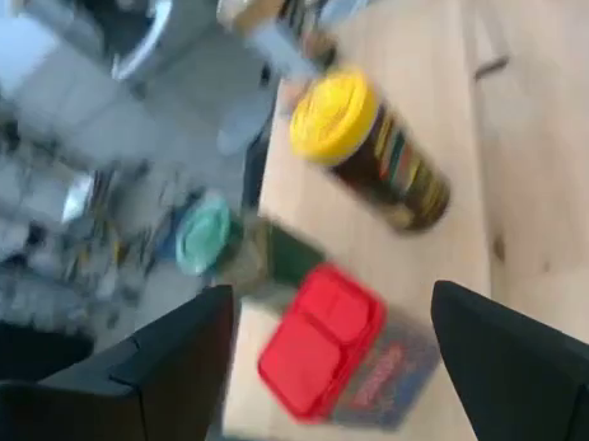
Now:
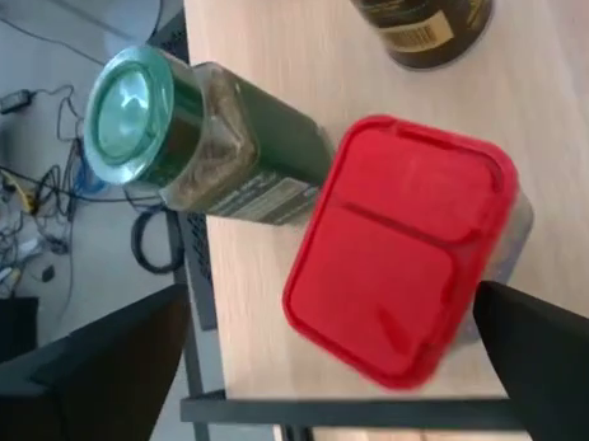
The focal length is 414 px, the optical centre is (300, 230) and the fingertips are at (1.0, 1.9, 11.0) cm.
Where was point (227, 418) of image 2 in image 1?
out of view
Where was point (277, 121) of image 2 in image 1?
[293, 251]
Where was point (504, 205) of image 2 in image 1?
[373, 330]
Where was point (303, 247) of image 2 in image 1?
[274, 334]
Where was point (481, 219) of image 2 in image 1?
[359, 334]
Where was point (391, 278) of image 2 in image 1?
[312, 358]
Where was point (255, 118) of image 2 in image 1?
[276, 249]
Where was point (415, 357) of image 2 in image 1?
[313, 404]
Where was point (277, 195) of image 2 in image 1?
[285, 296]
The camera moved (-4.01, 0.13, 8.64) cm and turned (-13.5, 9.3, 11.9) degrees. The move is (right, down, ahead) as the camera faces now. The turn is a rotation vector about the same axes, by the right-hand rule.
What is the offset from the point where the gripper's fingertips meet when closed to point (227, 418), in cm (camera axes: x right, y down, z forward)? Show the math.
In image 1: out of view, so can't triangulate
Depth ≈ 19.1 cm
Right of the camera = (x - centre x) * depth / focal length = (227 - 300) * 19.1 / 414 = -3.4 cm
Down from the camera = (y - centre y) * depth / focal length = (418 - 230) * 19.1 / 414 = 8.7 cm
From the fingertips = (right, down, depth) - fingertips = (-3.4, 8.7, 19.1) - (1.0, 1.9, 11.0) = (-4.4, 6.8, 8.1) cm
Between the fingers? no
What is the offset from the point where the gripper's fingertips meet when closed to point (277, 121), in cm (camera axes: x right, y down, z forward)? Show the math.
In image 1: (293, 251)
Lens distortion: small
Without the rotation = (293, 251) rotated by (13.5, -9.3, -11.9) degrees = (219, 161)
Shift in x = 219 - 277 = -58 px
Pixels from centre = 219 - 300 = -81 px
Depth = (focal length * move right - pixels from centre * move ahead) / shift = (414 * (-4.01) - (-81) * 8.64) / (-58) = (-1660.14 - (-699.84)) / (-58) = -960.3 / (-58) = 16.6 cm
Right of the camera = (x - centre x) * depth / focal length = (277 - 300) * 16.6 / 414 = -0.9 cm
Down from the camera = (y - centre y) * depth / focal length = (121 - 230) * 16.6 / 414 = -4.4 cm
From the fingertips = (right, down, depth) - fingertips = (-0.9, -4.4, 16.6) - (1.0, 1.9, 11.0) = (-1.9, -6.3, 5.6) cm
Between the fingers? no
